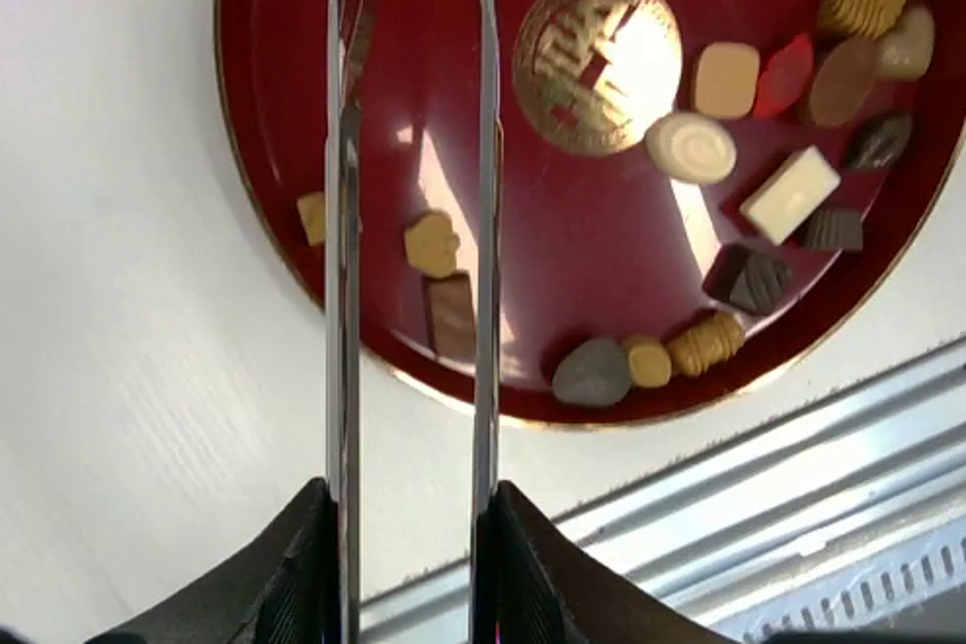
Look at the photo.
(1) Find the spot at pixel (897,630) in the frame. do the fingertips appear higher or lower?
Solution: Higher.
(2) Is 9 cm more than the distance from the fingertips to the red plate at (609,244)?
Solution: No.
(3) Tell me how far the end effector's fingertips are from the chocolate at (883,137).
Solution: 11.4 in.
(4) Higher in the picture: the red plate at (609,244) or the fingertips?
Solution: The red plate at (609,244).
